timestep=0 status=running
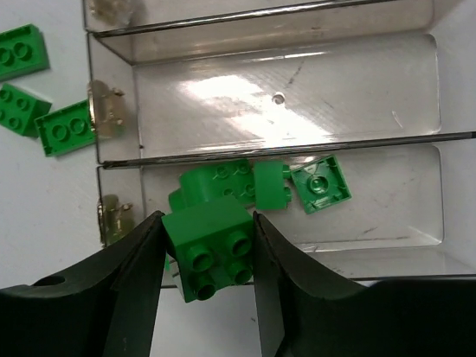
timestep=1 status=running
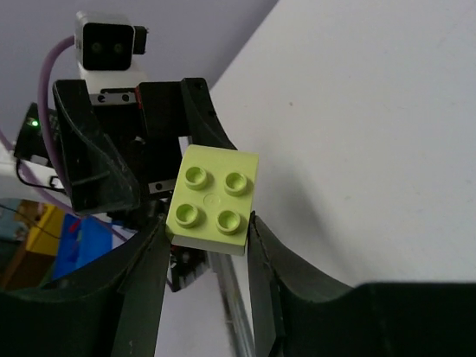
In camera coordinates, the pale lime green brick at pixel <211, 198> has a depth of 139 mm.
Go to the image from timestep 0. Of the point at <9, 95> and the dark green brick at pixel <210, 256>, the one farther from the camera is the point at <9, 95>.
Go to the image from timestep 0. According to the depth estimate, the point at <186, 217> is 130 mm from the camera.
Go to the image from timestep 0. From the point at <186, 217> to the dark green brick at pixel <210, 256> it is 18 mm.
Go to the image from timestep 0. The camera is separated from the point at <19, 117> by 253 mm.
